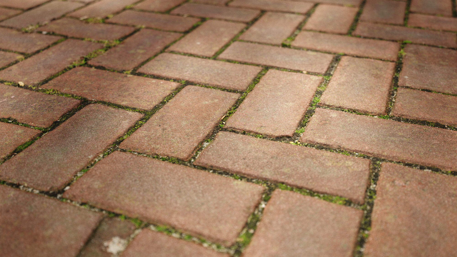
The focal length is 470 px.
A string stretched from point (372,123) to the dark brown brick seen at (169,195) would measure 0.284 metres.
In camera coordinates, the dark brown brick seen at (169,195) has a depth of 0.500 metres.
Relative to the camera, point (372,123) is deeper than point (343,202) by 0.116 metres.
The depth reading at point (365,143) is 0.568 metres.
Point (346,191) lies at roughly 0.501 metres from the camera.
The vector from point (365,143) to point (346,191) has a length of 0.092 metres.
